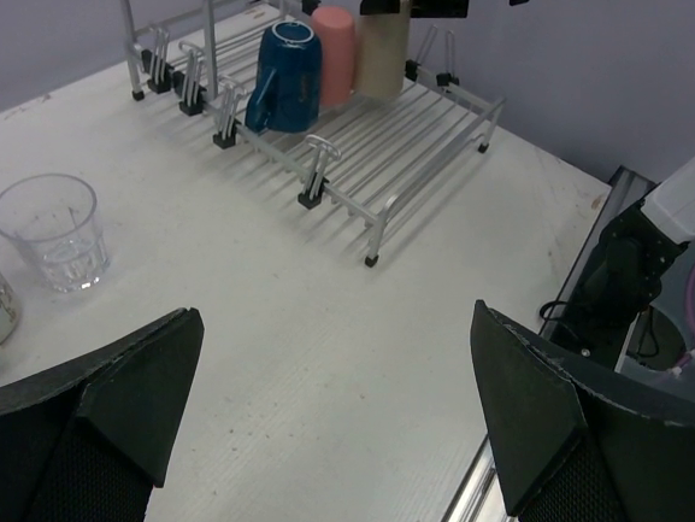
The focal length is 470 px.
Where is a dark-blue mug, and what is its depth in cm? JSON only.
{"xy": [283, 104], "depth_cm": 55.7}
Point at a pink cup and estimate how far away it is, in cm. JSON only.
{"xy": [331, 23], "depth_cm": 56.7}
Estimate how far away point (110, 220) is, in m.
0.523
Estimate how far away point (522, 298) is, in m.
0.556
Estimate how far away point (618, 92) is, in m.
0.677
